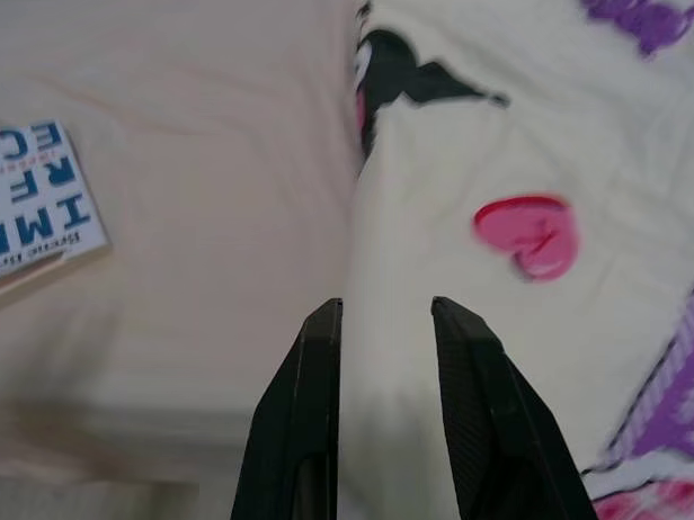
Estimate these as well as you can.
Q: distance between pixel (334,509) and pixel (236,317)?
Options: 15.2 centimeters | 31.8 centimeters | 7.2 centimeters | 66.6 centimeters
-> 31.8 centimeters
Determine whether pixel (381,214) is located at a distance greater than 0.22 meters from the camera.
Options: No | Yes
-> Yes
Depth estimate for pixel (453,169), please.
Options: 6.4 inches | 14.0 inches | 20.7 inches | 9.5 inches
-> 14.0 inches
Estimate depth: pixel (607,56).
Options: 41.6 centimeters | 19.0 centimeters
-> 41.6 centimeters
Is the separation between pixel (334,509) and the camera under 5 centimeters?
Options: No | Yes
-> No
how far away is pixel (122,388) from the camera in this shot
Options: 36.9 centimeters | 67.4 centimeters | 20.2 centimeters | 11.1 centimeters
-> 36.9 centimeters
